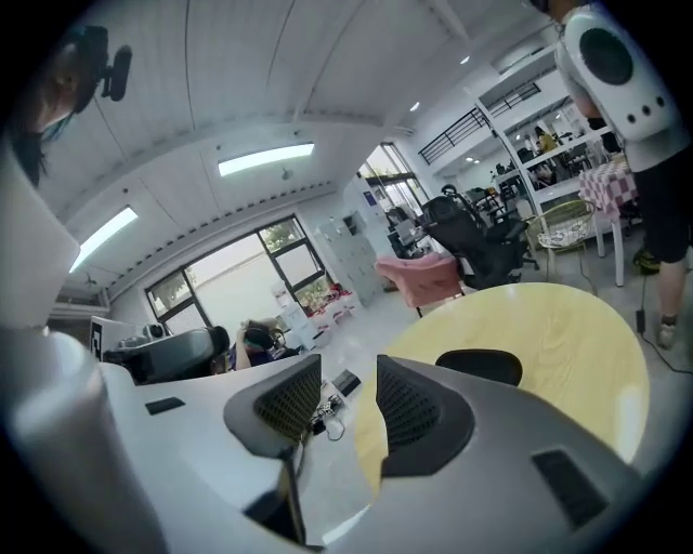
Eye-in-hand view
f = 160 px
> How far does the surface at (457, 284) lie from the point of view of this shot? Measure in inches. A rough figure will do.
about 51 inches
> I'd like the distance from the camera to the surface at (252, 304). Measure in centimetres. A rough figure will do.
about 289 centimetres
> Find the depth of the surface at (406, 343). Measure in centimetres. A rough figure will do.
about 47 centimetres
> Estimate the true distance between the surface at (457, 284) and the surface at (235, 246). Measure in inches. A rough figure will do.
about 143 inches
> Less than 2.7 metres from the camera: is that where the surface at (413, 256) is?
no
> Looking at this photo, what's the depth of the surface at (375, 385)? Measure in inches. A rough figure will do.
about 15 inches
